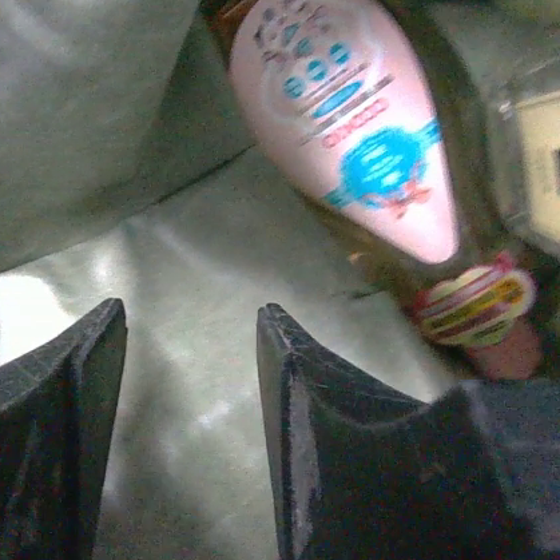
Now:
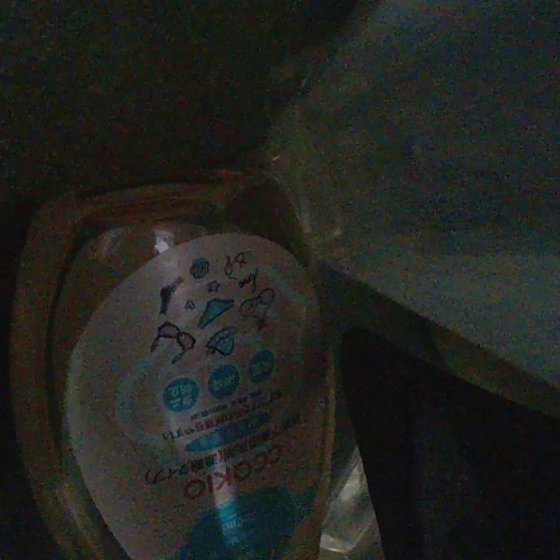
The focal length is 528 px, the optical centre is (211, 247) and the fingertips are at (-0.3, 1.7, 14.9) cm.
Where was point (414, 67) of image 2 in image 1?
out of view
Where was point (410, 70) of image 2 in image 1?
out of view
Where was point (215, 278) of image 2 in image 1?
[281, 15]
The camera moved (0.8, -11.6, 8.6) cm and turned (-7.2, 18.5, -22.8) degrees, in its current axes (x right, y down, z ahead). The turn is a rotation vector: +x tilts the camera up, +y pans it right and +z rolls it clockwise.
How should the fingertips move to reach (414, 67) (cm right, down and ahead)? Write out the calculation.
In image 1: out of view, so can't triangulate
Depth by eye ~ 15.1 cm
Right of the camera = (x - centre x) * depth / focal length = (414 - 211) * 15.1 / 528 = 5.8 cm
Down from the camera = (y - centre y) * depth / focal length = (67 - 247) * 15.1 / 528 = -5.1 cm
From the fingertips = (right, down, depth) - fingertips = (5.8, -5.1, 15.1) - (-0.3, 1.7, 14.9) = (6.1, -6.8, 0.2) cm
Between the fingers? no
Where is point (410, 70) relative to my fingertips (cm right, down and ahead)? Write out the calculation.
In image 1: out of view, so can't triangulate
Depth by eye ~ 15.1 cm
Right of the camera = (x - centre x) * depth / focal length = (410 - 211) * 15.1 / 528 = 5.7 cm
Down from the camera = (y - centre y) * depth / focal length = (70 - 247) * 15.1 / 528 = -5.1 cm
From the fingertips = (right, down, depth) - fingertips = (5.7, -5.1, 15.1) - (-0.3, 1.7, 14.9) = (6.0, -6.8, 0.2) cm
Between the fingers? no
